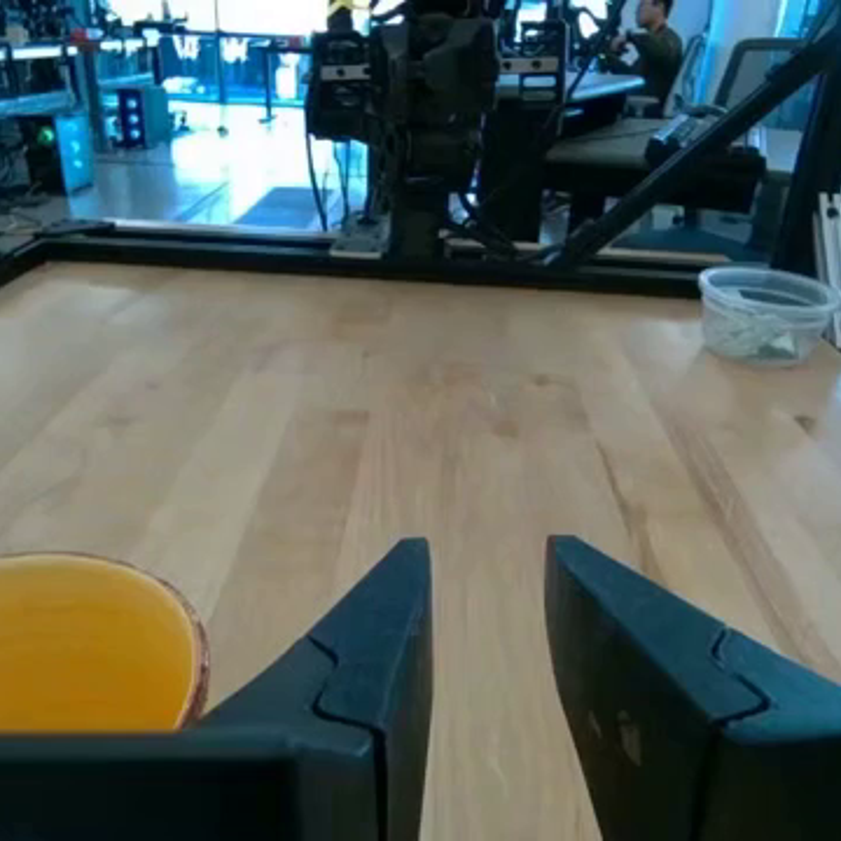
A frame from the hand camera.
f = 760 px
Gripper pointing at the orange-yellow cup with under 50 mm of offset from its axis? No
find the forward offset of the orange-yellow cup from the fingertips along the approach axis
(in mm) 51
